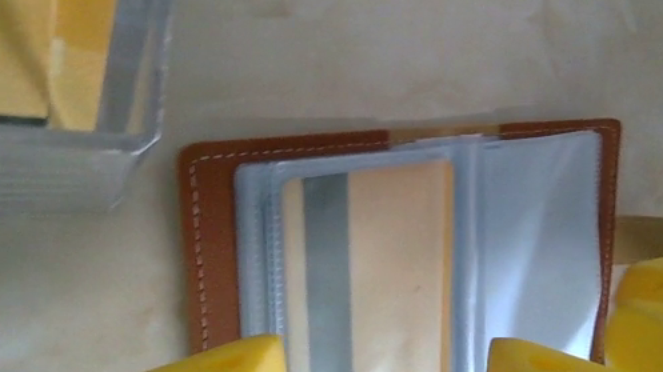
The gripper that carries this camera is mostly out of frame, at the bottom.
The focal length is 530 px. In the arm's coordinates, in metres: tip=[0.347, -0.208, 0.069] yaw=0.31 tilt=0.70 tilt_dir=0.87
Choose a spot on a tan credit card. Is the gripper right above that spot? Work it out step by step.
Tan credit card: at (380, 300)
Spot straight below the gripper: (284, 294)
Error right in the picture ≈ 0.027 m
Error up in the picture ≈ -0.007 m
Picture right, in the arm's axes = (cos(yaw), sin(yaw)) = (cos(0.31), sin(0.31)) = (0.952, 0.305)
Picture up, in the arm's axes = (-sin(yaw), cos(yaw)) = (-0.305, 0.952)
Move = error right * picture right + error up * picture up = 0.027 * (0.952, 0.305) + (-0.007) * (-0.305, 0.952) = (0.028, 0.002) m
New position = tip + move = (0.347, -0.208) + (0.028, 0.002) = (0.375, -0.206) m
Distance to move = sqrt(0.028^2 + 0.002^2) = 0.028 m
Lined up (within 0.02 m)? 0.028 >= 0.02, so no
